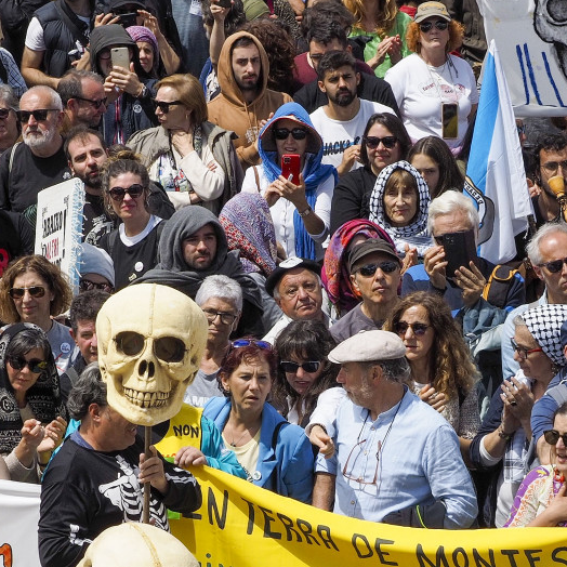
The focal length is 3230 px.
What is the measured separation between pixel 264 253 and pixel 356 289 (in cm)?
162

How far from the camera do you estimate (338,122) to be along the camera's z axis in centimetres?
1974

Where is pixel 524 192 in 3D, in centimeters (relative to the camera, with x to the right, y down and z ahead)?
(125, -47, 1683)

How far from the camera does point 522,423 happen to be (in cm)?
1362

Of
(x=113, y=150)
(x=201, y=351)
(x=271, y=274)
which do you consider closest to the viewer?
(x=201, y=351)

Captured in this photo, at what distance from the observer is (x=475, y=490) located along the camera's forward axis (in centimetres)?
1391

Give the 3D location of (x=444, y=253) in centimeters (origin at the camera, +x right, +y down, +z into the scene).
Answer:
(80, -15, 1610)

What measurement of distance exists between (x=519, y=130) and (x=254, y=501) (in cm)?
934

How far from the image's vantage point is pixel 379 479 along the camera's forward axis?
13.2 metres

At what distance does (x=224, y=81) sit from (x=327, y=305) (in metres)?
3.82

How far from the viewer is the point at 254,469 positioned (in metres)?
13.5

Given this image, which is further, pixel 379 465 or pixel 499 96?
pixel 499 96

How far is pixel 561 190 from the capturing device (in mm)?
18285

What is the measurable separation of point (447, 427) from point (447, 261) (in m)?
3.14

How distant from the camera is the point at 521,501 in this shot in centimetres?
1285

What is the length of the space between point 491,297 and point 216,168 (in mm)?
3389

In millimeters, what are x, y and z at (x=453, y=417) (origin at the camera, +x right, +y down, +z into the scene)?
(754, 591, 14326)

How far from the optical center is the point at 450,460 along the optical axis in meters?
13.0

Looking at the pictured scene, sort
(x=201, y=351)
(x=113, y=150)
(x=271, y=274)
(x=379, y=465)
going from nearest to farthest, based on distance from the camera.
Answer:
(x=201, y=351) → (x=379, y=465) → (x=271, y=274) → (x=113, y=150)

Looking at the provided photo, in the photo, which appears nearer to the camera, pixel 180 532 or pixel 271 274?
pixel 180 532

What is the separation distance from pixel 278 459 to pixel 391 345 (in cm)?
73

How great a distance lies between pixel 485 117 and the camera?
17128 millimetres
